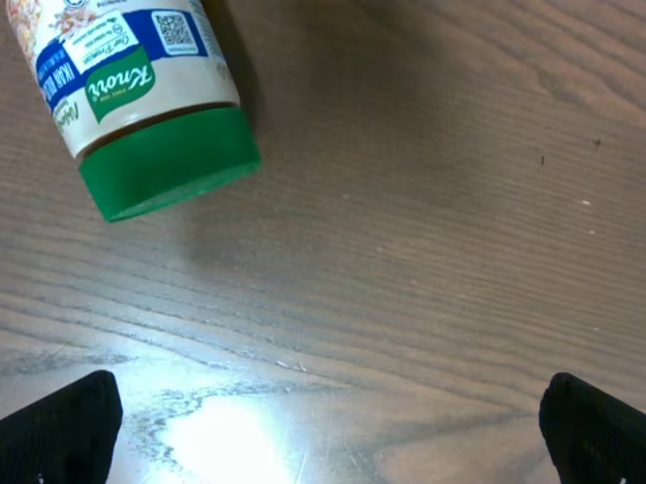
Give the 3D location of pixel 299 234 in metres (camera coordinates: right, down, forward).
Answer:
(-0.012, -0.004, 0.223)

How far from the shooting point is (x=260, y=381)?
0.734 feet

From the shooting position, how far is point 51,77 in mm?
144

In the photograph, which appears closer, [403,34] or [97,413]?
[97,413]

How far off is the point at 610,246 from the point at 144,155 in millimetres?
261

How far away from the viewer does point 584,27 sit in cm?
24.6

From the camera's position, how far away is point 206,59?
0.511 feet

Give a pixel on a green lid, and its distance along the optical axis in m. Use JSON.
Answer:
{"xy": [172, 164], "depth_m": 0.149}

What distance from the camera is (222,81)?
6.38 inches

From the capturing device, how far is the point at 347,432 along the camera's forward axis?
0.23 m

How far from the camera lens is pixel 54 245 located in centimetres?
20.1

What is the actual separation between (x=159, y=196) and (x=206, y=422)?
12.6 cm

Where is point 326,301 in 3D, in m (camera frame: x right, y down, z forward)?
(0.002, 0.031, 0.228)

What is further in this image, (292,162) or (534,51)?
(534,51)

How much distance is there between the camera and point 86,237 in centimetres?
20.3

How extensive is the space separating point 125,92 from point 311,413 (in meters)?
0.17

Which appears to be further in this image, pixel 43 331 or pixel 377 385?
pixel 377 385
